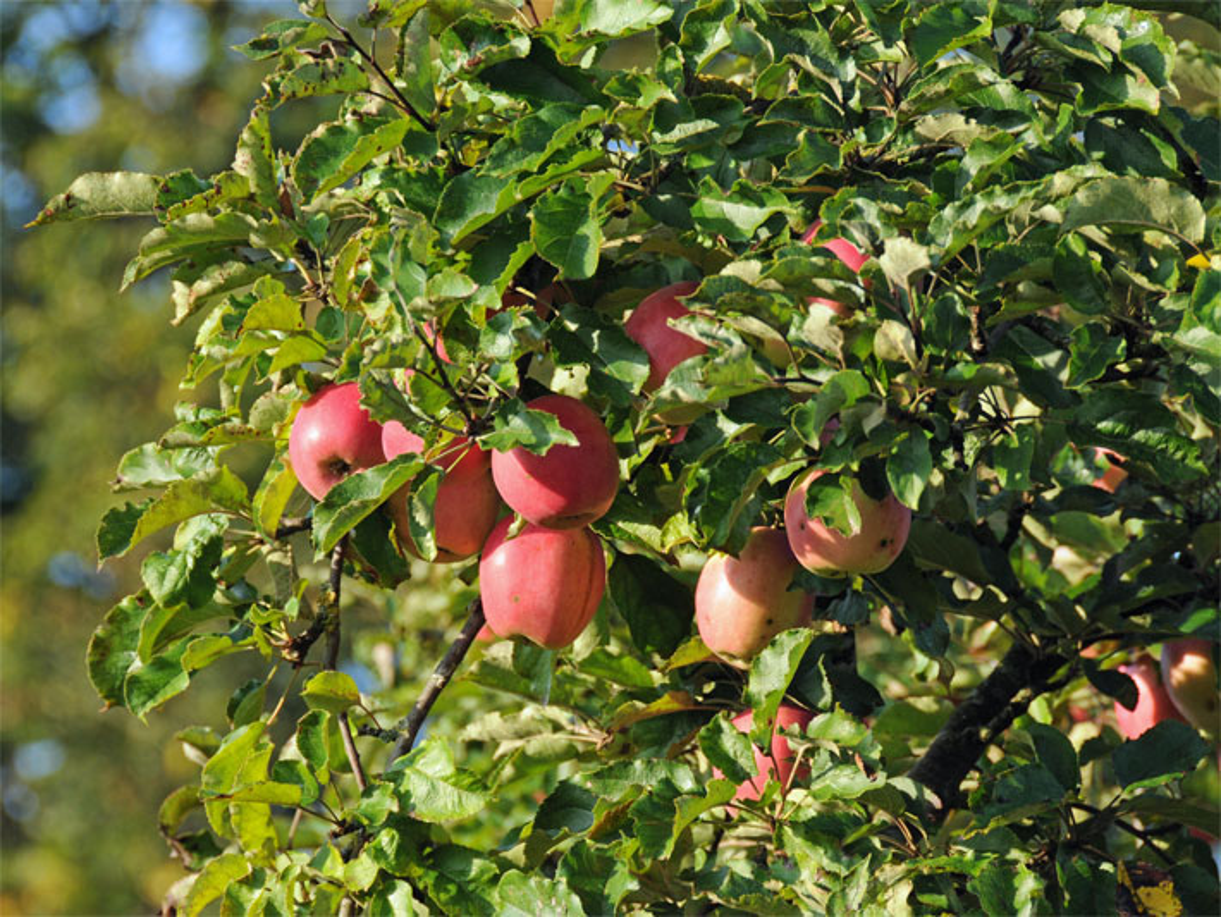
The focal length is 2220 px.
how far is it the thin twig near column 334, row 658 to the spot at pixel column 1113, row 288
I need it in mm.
Approx. 493 millimetres

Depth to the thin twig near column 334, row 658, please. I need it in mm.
Approx. 1301 millimetres

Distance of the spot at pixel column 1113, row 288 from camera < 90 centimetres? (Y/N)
N

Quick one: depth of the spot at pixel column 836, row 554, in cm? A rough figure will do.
Approx. 123 centimetres

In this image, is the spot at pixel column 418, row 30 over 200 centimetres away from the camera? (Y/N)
N

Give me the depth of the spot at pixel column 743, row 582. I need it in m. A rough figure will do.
Approx. 1.30 metres

